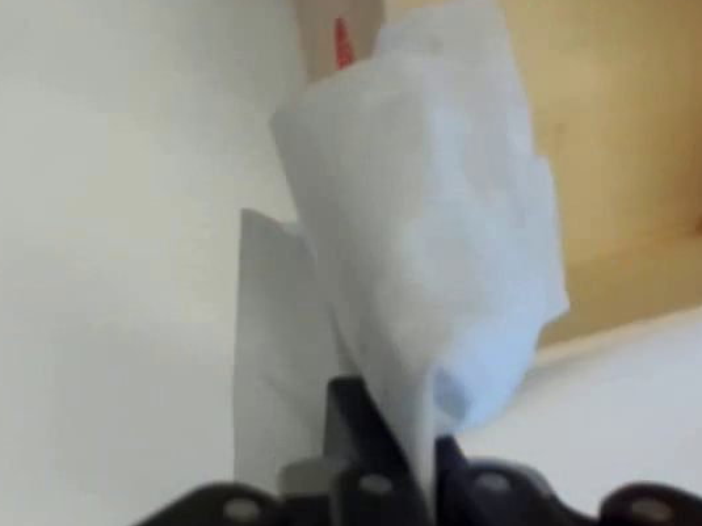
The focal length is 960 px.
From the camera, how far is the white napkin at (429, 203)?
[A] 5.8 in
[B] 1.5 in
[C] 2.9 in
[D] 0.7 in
[A] 5.8 in
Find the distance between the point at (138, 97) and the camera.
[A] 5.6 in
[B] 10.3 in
[B] 10.3 in
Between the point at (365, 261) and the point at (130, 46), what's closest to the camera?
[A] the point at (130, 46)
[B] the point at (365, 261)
[B] the point at (365, 261)
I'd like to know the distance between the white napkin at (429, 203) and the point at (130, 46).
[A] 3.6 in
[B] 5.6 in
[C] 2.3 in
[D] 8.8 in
[B] 5.6 in
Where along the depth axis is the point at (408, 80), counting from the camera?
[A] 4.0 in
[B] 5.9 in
[B] 5.9 in
